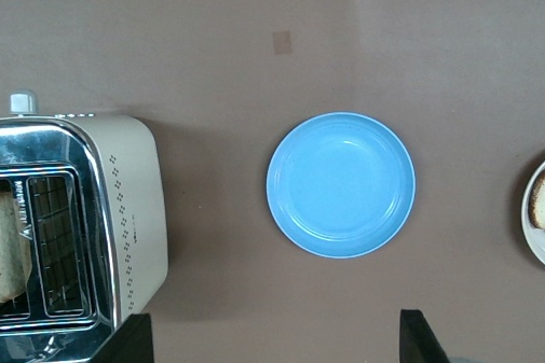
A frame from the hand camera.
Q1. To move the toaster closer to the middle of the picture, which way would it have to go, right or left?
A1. right

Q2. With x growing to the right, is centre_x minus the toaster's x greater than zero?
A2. yes

